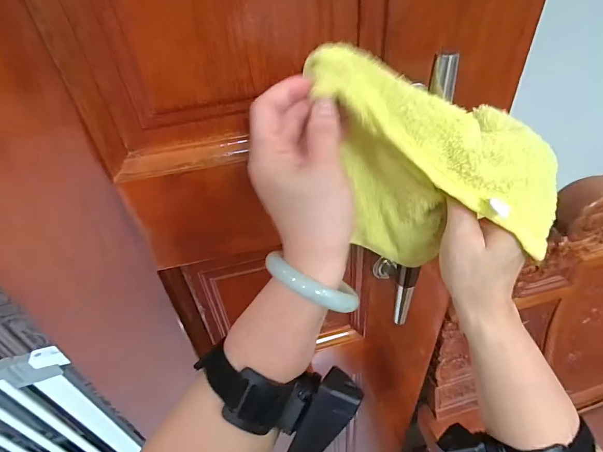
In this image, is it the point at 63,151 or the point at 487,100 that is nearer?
the point at 63,151

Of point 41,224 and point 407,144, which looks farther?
point 41,224

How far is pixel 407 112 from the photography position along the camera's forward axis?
0.755ft

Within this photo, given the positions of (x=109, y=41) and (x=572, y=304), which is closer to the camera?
(x=109, y=41)

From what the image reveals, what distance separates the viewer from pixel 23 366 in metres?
0.577

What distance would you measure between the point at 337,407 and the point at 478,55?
29.3 cm

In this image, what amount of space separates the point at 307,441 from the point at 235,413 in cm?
5.6

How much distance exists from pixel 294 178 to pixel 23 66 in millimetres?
178

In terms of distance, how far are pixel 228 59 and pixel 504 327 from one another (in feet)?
0.916

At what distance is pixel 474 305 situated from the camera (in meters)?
0.258

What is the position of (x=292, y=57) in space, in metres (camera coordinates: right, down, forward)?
(-0.006, -0.125, 0.260)

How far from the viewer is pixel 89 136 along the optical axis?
0.250m

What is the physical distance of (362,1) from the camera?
249 mm

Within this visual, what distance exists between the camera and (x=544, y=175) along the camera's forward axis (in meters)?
0.245

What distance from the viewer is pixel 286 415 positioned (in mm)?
238

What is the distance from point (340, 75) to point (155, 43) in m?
0.125

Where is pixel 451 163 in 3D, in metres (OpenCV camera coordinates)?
(0.101, -0.042, 0.236)

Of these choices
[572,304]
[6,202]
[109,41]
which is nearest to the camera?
[109,41]

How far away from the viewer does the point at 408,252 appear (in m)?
0.312

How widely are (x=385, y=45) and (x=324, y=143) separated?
10.1cm

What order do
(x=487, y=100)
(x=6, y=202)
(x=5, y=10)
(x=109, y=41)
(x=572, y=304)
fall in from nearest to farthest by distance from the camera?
(x=5, y=10) → (x=109, y=41) → (x=6, y=202) → (x=487, y=100) → (x=572, y=304)

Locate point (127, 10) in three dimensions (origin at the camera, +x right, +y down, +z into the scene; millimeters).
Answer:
(-109, -135, 219)

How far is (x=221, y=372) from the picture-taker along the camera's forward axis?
0.234m
